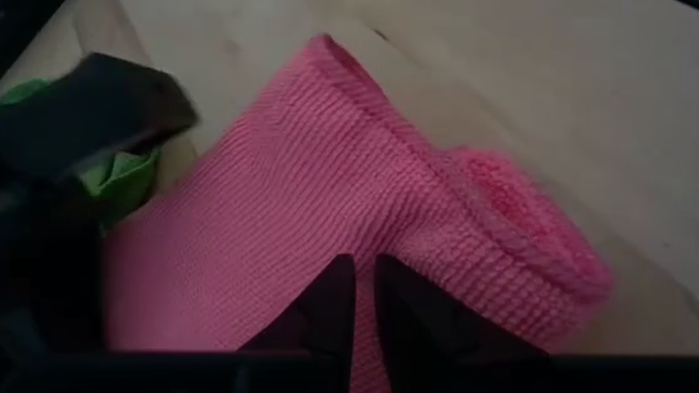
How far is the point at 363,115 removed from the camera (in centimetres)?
11.0

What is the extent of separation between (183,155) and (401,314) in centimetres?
15.0

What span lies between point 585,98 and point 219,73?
15.9 cm

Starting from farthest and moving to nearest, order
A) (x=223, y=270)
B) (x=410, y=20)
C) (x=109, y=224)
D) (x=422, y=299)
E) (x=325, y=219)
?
(x=109, y=224), (x=410, y=20), (x=223, y=270), (x=325, y=219), (x=422, y=299)

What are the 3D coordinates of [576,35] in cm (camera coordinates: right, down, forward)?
(6.9, -4.9, 12.7)

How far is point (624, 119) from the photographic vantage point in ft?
0.37

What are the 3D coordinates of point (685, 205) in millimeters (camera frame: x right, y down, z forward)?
(81, 2, 100)

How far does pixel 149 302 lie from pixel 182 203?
0.125 feet

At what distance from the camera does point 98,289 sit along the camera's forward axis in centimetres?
14.7

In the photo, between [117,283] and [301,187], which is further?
[117,283]

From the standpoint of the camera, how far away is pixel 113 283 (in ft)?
0.49

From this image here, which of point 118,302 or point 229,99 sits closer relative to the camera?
point 118,302

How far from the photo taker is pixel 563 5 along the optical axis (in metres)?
0.13

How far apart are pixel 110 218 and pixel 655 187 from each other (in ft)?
0.67

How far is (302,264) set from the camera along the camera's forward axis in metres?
0.12

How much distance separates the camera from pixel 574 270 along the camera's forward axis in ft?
0.30

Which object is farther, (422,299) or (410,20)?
(410,20)

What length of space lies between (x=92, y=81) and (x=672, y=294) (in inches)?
5.83

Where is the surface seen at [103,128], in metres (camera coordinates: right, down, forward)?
(-0.062, -0.017, 0.100)

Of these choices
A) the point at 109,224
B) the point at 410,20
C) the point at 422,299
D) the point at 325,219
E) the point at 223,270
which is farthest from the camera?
the point at 109,224

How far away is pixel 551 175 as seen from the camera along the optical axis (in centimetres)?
11.6

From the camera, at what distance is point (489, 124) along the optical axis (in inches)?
5.08

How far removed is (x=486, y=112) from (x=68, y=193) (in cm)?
13.8
